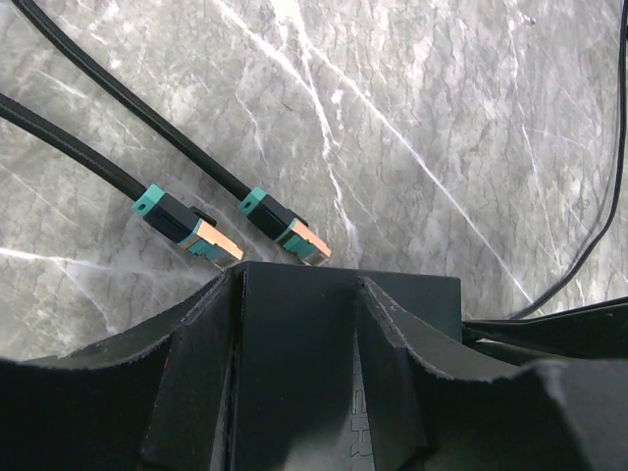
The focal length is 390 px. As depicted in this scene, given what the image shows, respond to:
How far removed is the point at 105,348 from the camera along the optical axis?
3.01 inches

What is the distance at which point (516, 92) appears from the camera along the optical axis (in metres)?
0.247

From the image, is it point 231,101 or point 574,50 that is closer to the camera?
point 231,101

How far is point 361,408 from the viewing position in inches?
5.56

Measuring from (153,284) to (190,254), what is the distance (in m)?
0.018

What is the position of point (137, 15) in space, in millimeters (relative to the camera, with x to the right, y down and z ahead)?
(-73, -93, 159)

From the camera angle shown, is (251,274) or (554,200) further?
(554,200)

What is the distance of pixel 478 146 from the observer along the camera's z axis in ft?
0.743

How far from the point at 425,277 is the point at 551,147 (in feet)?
0.527

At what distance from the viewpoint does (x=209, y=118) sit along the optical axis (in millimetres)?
165

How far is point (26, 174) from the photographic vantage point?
135 mm

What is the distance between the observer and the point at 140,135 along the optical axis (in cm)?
15.3

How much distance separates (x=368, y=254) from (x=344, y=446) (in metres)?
0.085

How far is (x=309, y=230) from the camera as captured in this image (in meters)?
0.165

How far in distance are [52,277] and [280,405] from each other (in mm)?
92

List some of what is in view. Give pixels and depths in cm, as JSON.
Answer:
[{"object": "switch", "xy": [294, 372], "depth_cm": 13.2}]

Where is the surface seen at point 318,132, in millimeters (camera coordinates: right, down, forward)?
(3, -51, 185)

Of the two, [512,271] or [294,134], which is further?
[512,271]
